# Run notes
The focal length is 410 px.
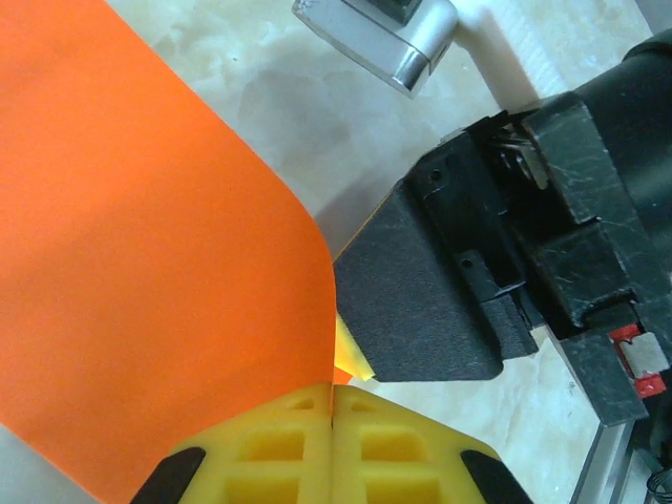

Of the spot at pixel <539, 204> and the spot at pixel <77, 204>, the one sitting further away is the spot at pixel <77, 204>.
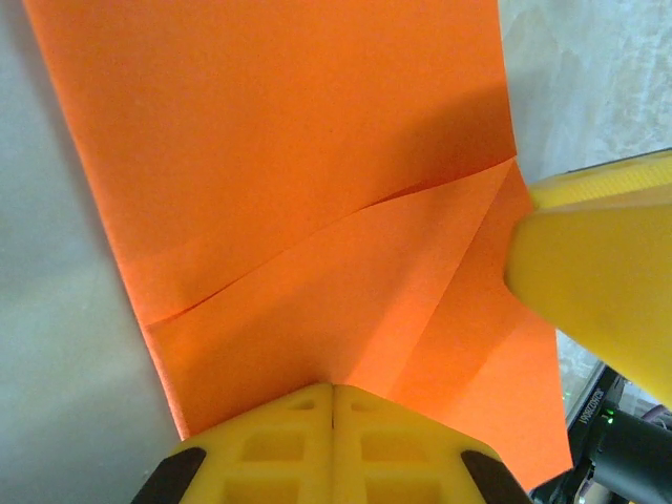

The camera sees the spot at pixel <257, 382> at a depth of 3.1 inches.
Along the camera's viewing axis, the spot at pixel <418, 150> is 3.6 inches out.
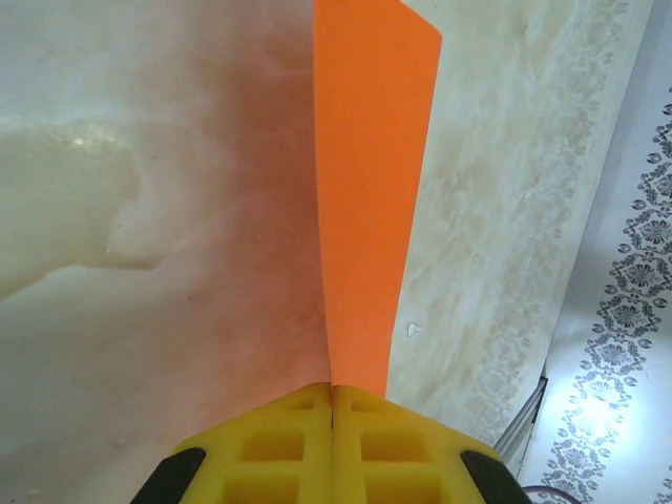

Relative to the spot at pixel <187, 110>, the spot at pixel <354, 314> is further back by 2.2 inches.
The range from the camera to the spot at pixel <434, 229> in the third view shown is 7.2 inches.
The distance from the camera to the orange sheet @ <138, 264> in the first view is 5.2 inches.
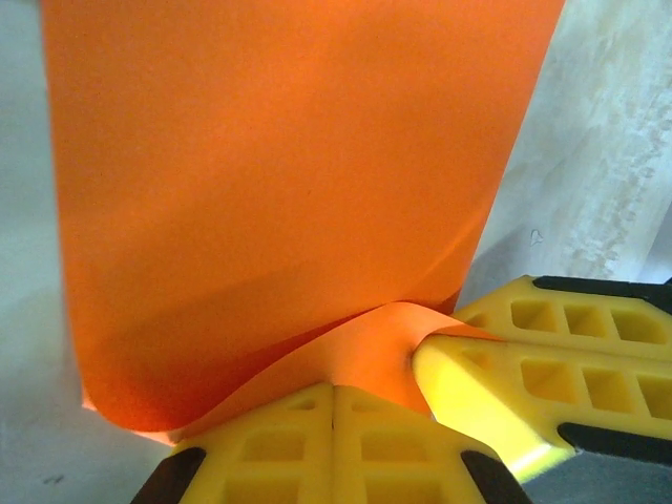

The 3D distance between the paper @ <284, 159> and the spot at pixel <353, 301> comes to 1.5 inches.
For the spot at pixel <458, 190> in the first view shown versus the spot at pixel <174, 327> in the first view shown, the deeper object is the spot at pixel <174, 327> in the first view shown.
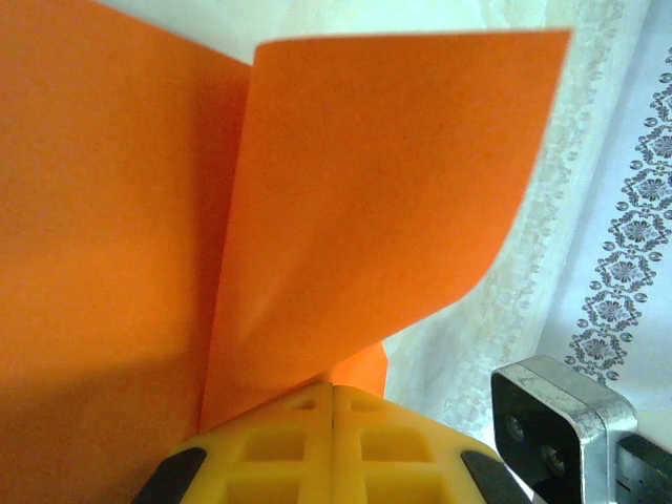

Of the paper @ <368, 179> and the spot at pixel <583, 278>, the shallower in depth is the paper @ <368, 179>.
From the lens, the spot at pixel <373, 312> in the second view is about 3.7 inches away.
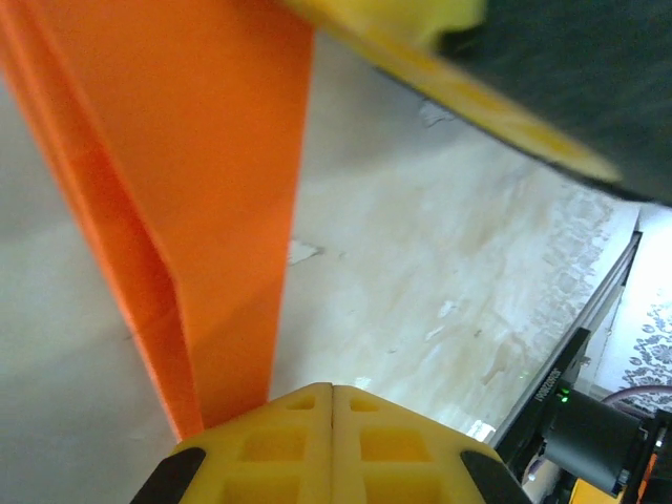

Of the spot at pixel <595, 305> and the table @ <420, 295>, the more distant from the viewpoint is the spot at pixel <595, 305>.
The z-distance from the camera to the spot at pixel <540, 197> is 7.4 inches.
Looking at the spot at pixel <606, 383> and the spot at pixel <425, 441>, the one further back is the spot at pixel <606, 383>.
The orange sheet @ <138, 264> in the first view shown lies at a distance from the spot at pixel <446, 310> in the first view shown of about 3.8 inches.
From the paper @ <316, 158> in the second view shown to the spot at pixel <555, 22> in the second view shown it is 4.3 inches.
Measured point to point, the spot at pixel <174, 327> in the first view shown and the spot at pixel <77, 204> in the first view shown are 1.9 inches apart.
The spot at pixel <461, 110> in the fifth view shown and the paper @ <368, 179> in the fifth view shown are 0.7 inches apart.
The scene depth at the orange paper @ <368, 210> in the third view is 5.1 inches.
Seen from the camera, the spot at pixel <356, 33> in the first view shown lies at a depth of 4.3 inches.
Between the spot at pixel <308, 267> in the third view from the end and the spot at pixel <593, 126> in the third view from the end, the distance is 6.0 inches.
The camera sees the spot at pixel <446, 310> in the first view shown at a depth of 4.3 inches.
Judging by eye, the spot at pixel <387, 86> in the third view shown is 4.8 inches from the camera.
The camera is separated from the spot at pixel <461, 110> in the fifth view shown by 2.5 inches.
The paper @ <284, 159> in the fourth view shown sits 2.4 inches from the camera.
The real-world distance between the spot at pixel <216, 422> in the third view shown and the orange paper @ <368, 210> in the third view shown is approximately 3.0 inches.
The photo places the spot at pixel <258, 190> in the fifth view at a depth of 2.5 inches.
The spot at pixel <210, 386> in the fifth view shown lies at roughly 2.8 inches from the camera.
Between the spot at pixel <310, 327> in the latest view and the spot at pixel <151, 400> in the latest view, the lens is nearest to the spot at pixel <151, 400> in the latest view.
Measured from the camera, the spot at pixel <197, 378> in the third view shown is 4.0 inches away.
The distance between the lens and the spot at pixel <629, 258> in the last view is 20.3 inches.
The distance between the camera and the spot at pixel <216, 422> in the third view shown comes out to 4.4 inches.
